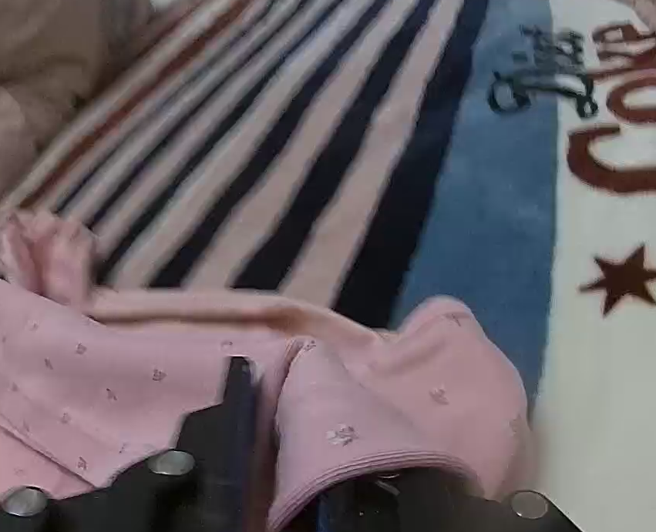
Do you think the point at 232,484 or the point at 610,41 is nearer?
the point at 232,484

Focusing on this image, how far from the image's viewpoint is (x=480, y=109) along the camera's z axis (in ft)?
0.941

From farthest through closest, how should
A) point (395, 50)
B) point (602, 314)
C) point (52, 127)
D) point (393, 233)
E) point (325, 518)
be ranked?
point (52, 127)
point (395, 50)
point (393, 233)
point (602, 314)
point (325, 518)

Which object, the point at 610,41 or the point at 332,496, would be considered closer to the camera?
the point at 332,496

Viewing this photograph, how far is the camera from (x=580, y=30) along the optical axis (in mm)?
319

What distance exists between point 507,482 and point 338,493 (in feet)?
0.223

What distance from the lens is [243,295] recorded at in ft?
0.728

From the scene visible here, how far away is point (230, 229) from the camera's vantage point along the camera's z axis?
0.932ft

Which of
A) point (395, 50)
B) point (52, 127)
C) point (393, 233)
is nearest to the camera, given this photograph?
point (393, 233)

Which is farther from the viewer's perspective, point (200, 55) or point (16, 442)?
point (200, 55)

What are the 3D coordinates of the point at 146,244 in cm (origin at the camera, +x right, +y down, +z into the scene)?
(-12.2, -1.4, 30.3)

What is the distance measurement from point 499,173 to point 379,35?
26.5cm

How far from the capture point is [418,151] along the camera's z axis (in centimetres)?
27.7

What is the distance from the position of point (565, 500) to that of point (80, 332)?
0.637 feet

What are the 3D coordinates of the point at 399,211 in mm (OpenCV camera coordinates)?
(38, -28, 246)

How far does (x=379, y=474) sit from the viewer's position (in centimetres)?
8.0

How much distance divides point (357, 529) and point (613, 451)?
107 millimetres

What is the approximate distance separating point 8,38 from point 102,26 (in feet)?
0.547

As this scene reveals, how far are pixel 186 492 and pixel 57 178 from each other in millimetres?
483

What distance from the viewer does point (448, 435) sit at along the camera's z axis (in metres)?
0.126

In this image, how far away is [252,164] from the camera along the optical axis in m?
0.333

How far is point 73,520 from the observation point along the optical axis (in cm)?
6.5

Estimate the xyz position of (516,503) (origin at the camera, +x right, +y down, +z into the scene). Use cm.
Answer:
(3.4, 4.0, 7.0)
